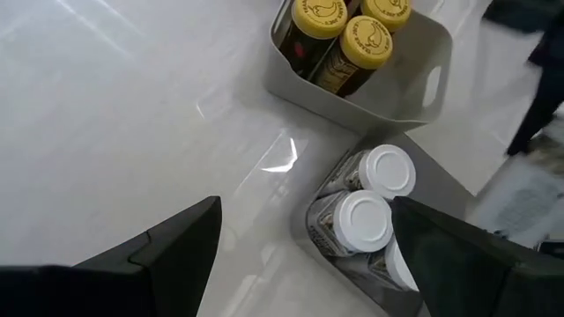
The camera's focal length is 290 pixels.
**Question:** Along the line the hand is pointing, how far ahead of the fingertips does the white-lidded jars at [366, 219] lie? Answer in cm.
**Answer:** 8.5 centimeters

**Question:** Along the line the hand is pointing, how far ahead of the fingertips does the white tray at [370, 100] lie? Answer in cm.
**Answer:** 28.1 centimeters

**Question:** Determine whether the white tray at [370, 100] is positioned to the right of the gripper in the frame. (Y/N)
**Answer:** Y

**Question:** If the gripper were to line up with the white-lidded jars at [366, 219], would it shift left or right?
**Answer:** right

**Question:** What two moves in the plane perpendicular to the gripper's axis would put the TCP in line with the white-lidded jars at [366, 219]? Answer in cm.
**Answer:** right: 4.9 centimeters, then down: 5.6 centimeters

